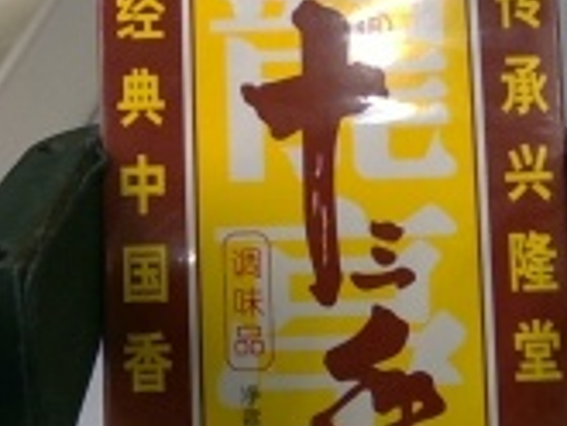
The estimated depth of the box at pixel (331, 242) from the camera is 8.5 centimeters.
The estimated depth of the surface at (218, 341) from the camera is 8.6 centimeters.
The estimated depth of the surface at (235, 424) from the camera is 8.7 centimeters.
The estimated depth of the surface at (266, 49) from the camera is 8.3 centimeters.
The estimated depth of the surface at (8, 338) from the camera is 6.3 centimeters.
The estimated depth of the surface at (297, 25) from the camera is 8.3 centimeters.
